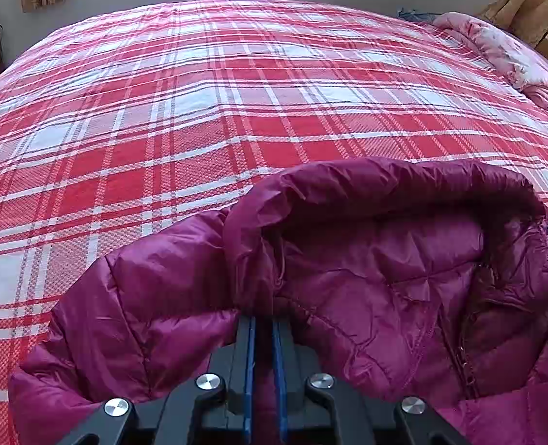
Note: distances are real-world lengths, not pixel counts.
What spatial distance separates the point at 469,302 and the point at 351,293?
0.089 meters

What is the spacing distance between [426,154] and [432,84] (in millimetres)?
246

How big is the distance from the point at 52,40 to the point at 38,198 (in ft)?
2.426

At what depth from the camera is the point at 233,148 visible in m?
0.232

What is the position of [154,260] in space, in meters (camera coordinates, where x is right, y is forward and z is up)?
(-0.053, 0.125, -0.017)

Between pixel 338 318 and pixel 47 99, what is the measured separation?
436 millimetres

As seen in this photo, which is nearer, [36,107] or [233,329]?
[233,329]

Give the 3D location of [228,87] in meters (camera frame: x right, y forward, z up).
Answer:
(-0.048, 0.302, 0.149)

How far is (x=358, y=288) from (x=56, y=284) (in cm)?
17.8

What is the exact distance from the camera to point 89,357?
10.3 centimetres

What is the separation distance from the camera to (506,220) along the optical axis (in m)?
0.173

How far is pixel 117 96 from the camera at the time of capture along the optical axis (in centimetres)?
29.4

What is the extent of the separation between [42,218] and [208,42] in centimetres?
38.0

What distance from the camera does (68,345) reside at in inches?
4.18

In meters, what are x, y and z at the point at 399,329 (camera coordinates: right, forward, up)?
(0.063, 0.133, -0.052)

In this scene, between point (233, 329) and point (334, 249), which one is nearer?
point (233, 329)

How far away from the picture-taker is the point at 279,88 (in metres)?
0.315

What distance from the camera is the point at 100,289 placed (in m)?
0.116

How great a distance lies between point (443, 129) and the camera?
30.3cm

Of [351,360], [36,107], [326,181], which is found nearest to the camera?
[351,360]

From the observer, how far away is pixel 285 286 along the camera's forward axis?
0.420 ft

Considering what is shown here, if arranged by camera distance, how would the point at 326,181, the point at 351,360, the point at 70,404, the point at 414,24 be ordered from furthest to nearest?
the point at 414,24 → the point at 326,181 → the point at 351,360 → the point at 70,404

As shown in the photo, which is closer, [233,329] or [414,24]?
[233,329]
